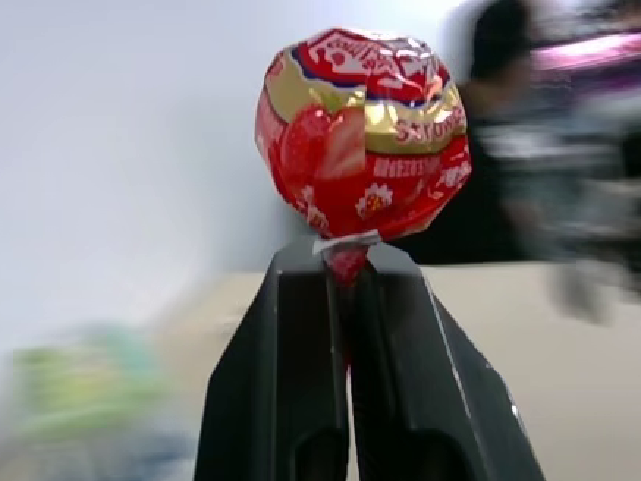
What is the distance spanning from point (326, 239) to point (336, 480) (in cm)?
3.3

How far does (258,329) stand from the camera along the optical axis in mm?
71

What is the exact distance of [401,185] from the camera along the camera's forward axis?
81 millimetres

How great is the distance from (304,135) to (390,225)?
0.02 m

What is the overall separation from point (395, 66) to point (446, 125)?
0.01 meters

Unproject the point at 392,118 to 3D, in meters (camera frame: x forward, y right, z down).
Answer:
(0.079, 0.010, -0.017)

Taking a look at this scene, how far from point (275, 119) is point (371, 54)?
0.055ft

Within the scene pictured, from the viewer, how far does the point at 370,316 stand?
7.2cm

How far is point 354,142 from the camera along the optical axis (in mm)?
78

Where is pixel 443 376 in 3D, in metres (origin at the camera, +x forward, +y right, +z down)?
(0.065, 0.014, 0.015)

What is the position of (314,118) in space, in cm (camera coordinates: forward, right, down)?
(7.9, -0.1, -1.7)

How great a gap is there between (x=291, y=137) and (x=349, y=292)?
0.02 meters

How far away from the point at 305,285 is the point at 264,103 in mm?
30

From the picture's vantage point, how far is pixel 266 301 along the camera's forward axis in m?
0.07

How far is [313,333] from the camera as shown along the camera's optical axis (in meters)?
0.07

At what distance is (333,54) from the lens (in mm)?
83

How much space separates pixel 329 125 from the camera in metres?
0.08

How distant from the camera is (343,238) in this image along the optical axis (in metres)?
0.08
